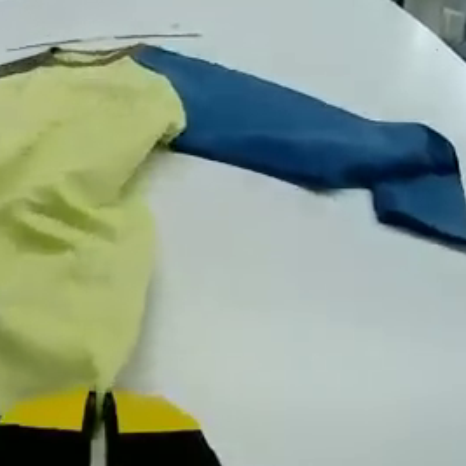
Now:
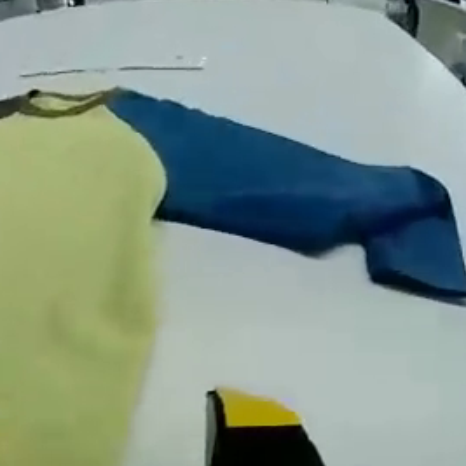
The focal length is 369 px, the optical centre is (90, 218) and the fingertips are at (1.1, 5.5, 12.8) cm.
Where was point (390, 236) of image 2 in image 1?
[398, 183]
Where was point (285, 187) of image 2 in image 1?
[296, 133]
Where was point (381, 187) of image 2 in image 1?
[388, 138]
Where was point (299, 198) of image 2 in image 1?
[309, 142]
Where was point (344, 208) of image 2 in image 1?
[352, 154]
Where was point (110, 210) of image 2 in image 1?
[134, 148]
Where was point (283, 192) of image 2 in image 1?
[294, 137]
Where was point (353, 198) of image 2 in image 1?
[360, 145]
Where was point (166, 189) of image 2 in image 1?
[185, 128]
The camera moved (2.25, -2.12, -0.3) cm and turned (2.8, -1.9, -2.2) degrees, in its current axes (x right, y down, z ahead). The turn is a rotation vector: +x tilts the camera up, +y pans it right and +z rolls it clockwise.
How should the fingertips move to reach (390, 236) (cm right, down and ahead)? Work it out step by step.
Same point in image 1: (398, 183)
Lens distortion: too large to triangulate
Depth ≈ 18.8 cm
Right of the camera ≈ 20.2 cm
Down from the camera ≈ 1.2 cm
Offset = (right, down, depth) − fingertips = (20.2, 1.2, 18.8) − (1.1, 5.5, 12.8) = (19.1, -4.3, 6.0) cm
Would closing now pinch that exact spot? no
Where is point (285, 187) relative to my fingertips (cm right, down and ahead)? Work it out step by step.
Same point in image 1: (296, 133)
Lens distortion: too large to triangulate
Depth ≈ 23.5 cm
Right of the camera ≈ 13.8 cm
Down from the camera ≈ -2.2 cm
Offset = (right, down, depth) − fingertips = (13.8, -2.2, 23.5) − (1.1, 5.5, 12.8) = (12.7, -7.7, 10.7) cm
Would closing now pinch that exact spot? no
